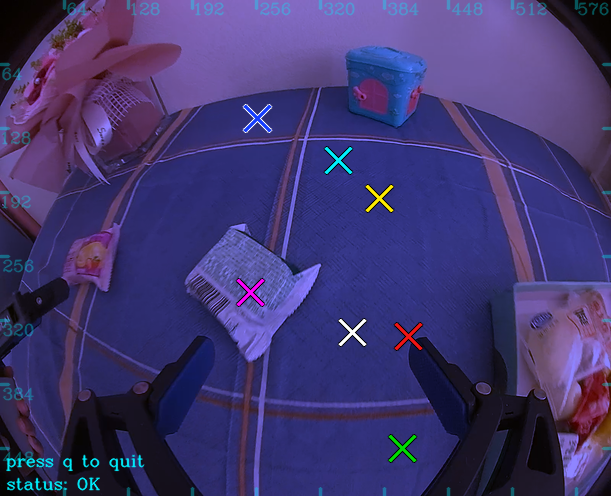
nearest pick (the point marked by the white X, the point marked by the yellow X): the point marked by the white X
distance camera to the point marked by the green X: 10.2 cm
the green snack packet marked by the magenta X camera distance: 12.5 cm
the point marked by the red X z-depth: 13.2 cm
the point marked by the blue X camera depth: 24.7 cm
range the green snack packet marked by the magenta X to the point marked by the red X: 9.7 cm
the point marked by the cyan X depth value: 19.5 cm
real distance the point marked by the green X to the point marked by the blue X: 35.3 cm
